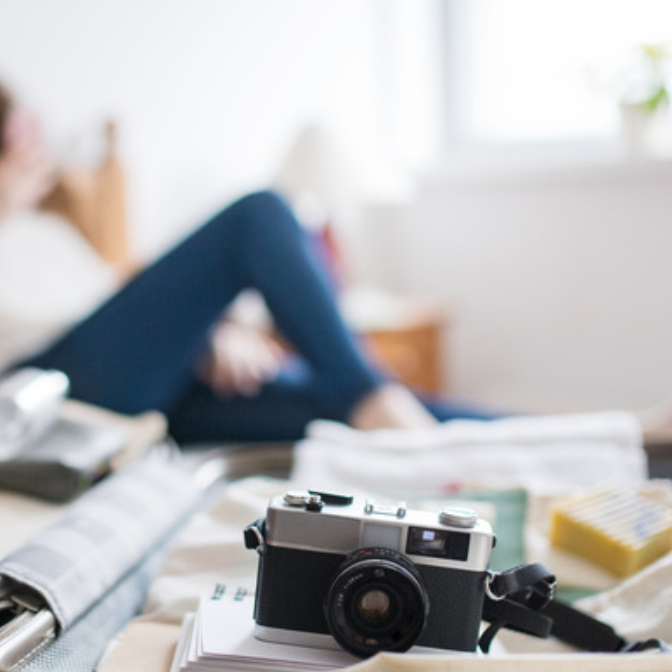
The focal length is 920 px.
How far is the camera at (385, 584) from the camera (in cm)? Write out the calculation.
Edge pixels: (245, 546), (493, 577)
True span ≈ 15.9 cm
Apparent span = √((493 - 245)² + (577 - 546)²) = 250 px
Depth = focal length × true span / apparent span = 920 × 15.9 / 250 = 58.5 cm
